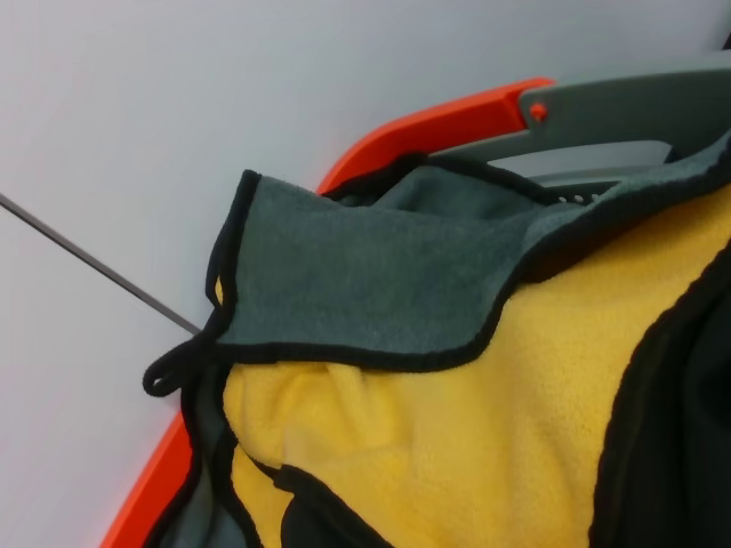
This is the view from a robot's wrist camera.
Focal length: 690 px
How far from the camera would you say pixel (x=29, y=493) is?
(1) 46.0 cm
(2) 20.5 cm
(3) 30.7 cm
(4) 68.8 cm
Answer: (3) 30.7 cm
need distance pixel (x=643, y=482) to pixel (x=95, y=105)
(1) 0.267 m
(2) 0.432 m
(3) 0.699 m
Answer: (1) 0.267 m
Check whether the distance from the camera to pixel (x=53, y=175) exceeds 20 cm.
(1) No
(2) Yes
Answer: (2) Yes
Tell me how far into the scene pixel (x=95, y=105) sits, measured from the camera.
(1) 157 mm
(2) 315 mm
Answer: (2) 315 mm
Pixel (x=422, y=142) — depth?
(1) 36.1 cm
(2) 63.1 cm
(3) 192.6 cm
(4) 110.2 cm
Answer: (1) 36.1 cm
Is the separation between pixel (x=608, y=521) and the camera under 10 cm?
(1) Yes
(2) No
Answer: (2) No
